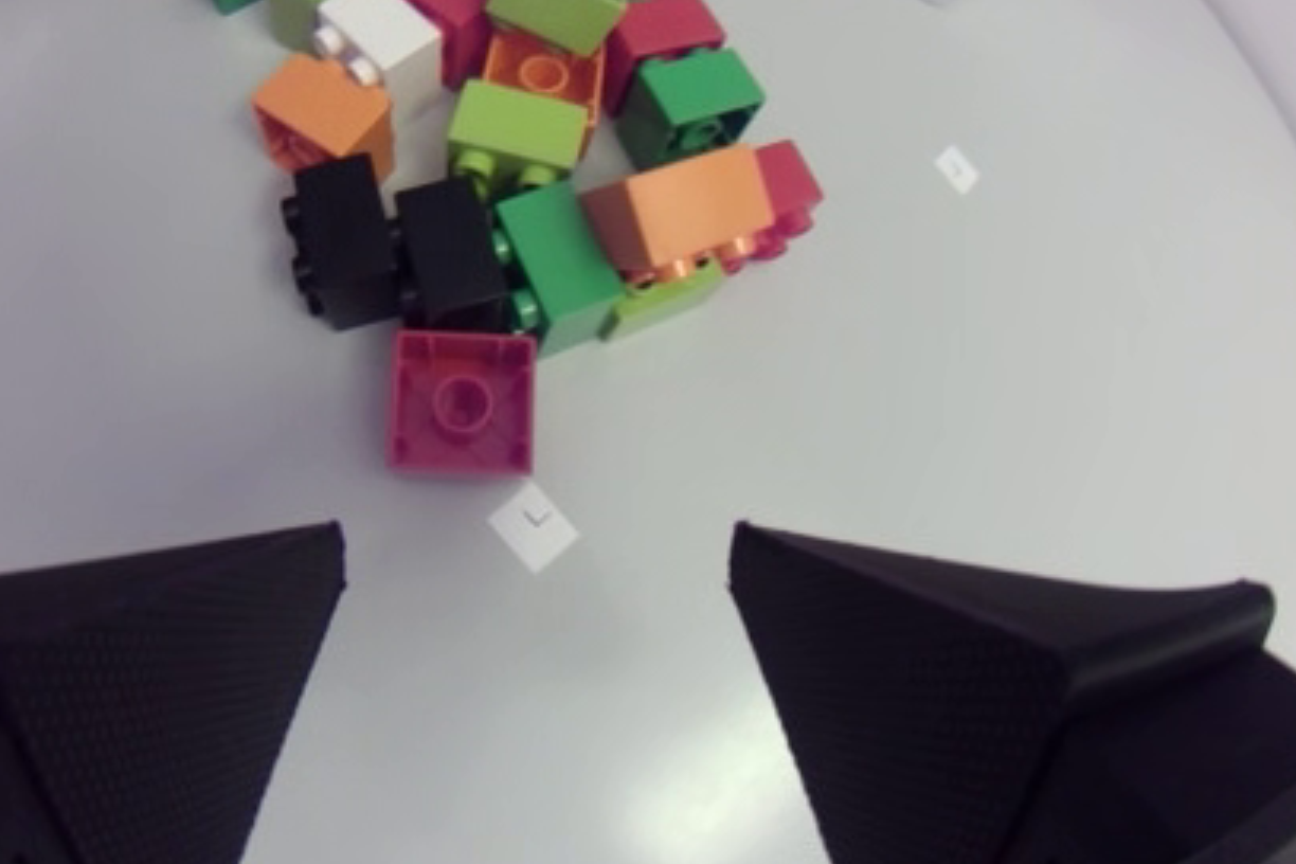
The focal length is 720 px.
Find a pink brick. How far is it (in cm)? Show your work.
Pixel: (465, 408)
Edges: (392, 401), (532, 406)
Span in pixels = sqrt((532 - 392)^2 + (406 - 401)^2) = 140 px
Actual span: about 3.2 cm
Distance from the camera = focal length * actual span / span in pixels = 720 * 3.2 / 140 = 16.5 cm
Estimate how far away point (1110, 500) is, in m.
0.203
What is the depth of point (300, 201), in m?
0.157
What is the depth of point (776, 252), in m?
0.195
